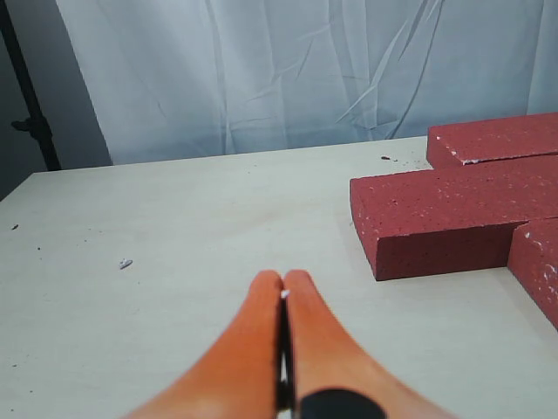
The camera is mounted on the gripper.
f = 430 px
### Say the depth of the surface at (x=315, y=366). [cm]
7.1

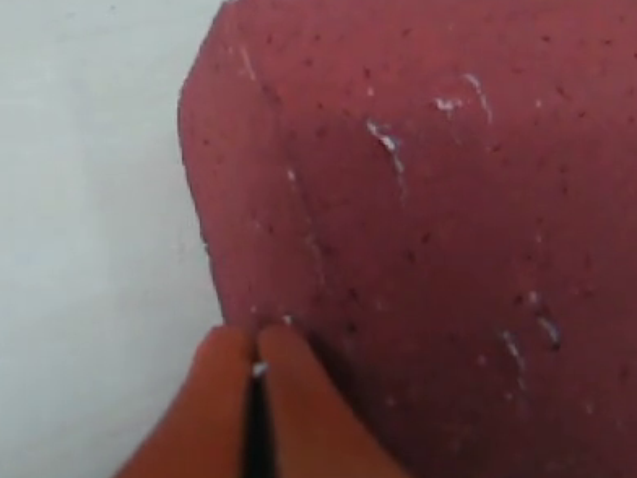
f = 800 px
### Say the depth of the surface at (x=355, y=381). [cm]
10.9

